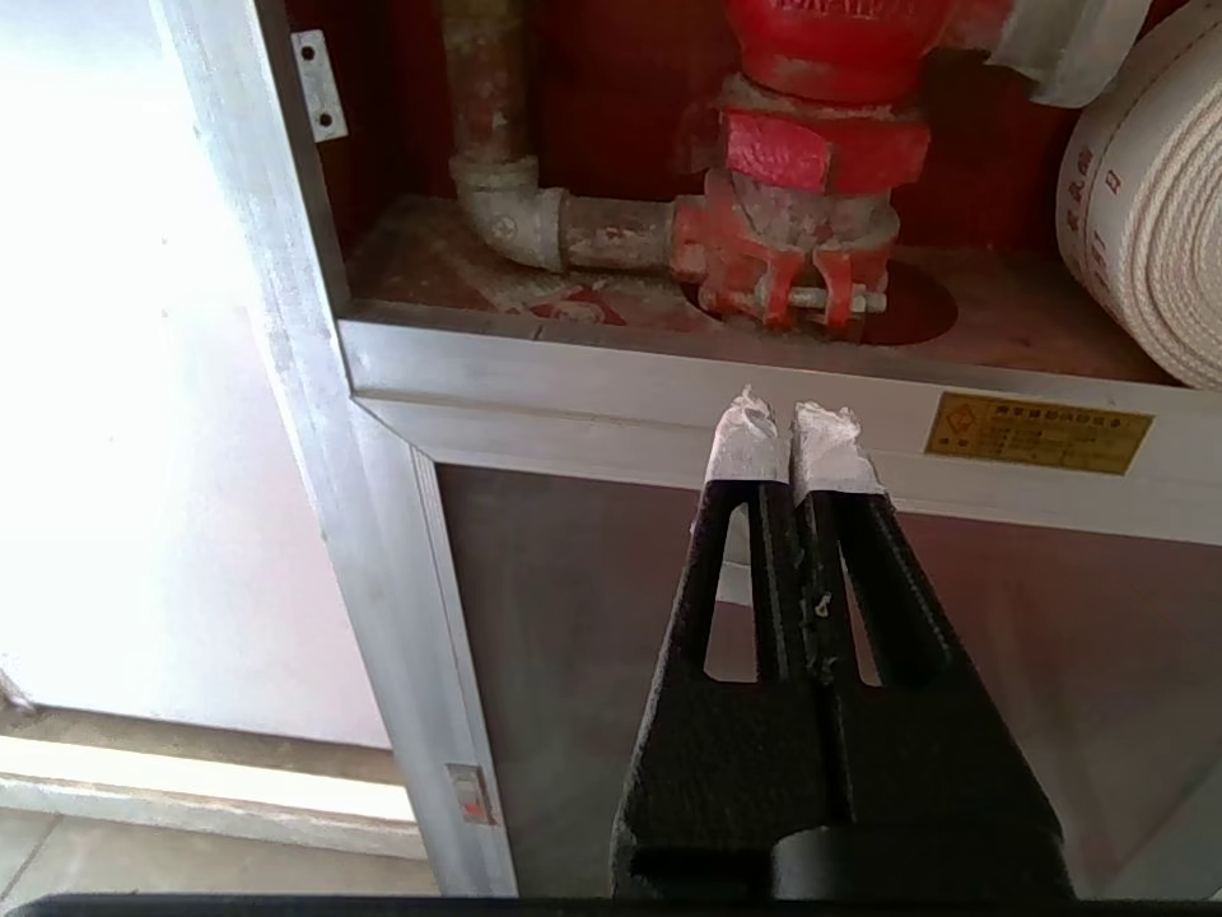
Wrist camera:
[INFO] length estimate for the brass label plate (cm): 9.3
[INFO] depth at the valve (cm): 33.7
